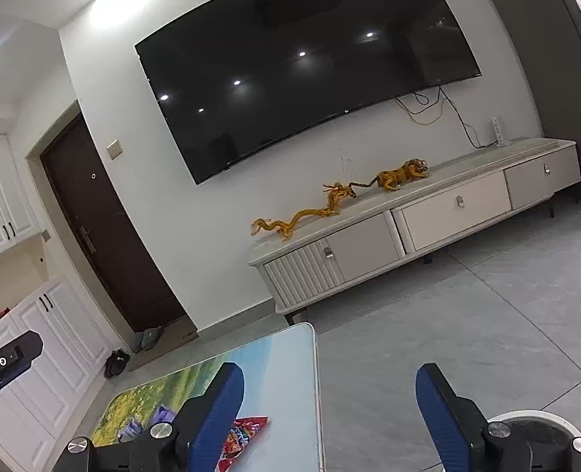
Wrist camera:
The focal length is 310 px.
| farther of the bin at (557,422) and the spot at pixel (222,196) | the spot at pixel (222,196) |
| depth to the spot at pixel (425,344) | 3 feet |
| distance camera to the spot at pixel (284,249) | 4 feet |
